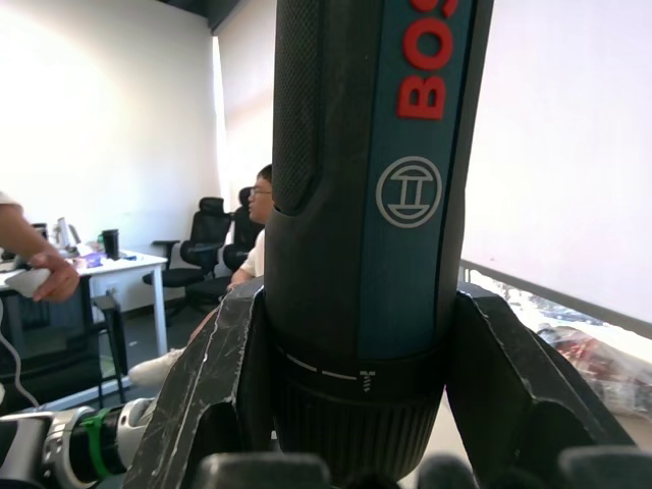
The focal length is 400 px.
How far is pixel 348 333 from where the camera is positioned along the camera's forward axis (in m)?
0.07

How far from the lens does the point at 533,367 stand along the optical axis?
61 millimetres

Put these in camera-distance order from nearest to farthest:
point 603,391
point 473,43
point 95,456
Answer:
point 473,43, point 95,456, point 603,391

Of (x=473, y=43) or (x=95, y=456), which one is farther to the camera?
(x=95, y=456)

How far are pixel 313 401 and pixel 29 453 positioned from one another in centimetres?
40.6

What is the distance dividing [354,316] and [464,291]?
26 millimetres

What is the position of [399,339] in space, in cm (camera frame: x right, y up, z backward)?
(1.2, -1.7, -7.1)

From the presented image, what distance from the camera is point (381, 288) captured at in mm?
67

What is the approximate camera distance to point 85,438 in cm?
36.4

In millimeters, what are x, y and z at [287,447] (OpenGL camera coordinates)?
(-9, -45, -87)

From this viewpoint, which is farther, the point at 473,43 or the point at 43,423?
the point at 43,423

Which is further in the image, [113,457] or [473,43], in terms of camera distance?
[113,457]

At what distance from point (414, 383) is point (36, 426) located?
0.44 m

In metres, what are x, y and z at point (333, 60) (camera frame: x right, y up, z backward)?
(0.001, 0.027, -0.060)

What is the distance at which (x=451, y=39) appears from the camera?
0.06 metres

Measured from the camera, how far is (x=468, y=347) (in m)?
0.07

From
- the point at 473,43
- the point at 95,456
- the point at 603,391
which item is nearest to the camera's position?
the point at 473,43

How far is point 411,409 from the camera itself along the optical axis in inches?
3.06

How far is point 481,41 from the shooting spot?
6.3 centimetres

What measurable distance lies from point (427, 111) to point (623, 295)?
91.6cm

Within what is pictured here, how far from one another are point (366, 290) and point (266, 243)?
0.02 meters

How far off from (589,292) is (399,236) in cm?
95.0

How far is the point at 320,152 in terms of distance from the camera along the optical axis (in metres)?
0.06
